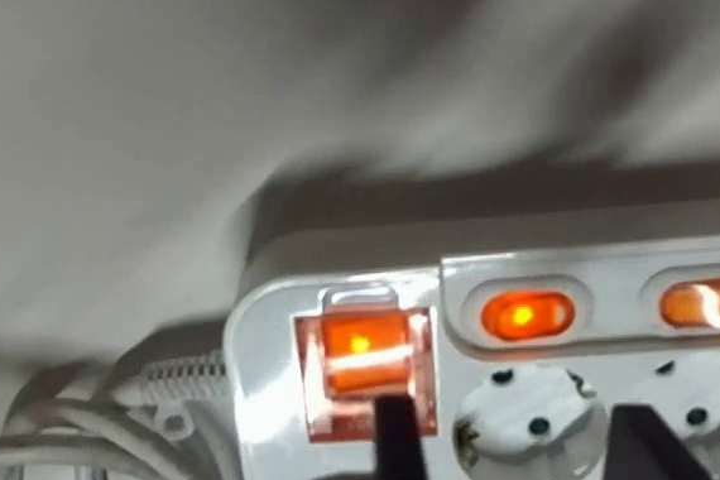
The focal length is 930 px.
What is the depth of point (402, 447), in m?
0.146
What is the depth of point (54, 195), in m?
0.254
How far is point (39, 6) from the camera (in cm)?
23.4
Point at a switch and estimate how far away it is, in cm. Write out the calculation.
Position in the image: (529, 315)
Edge pixels: (480, 316), (575, 316)
Span in the image = 575 − 480 = 95 px
Physical span ≈ 2.3 cm
Depth = focal length × physical span / span in the image = 930 × 2.3 / 95 = 22.5 cm
